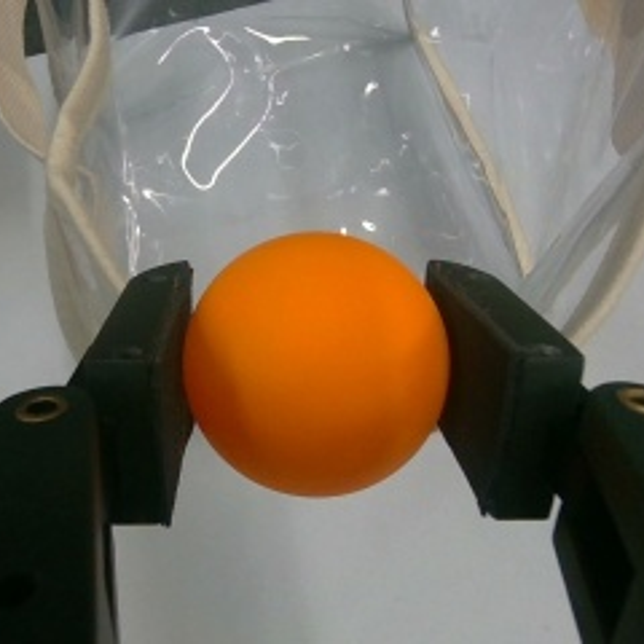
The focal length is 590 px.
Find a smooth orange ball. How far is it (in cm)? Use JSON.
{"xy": [317, 355], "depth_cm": 8.5}
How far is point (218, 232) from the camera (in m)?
0.36
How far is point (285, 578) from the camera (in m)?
0.29
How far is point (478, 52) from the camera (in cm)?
37.6
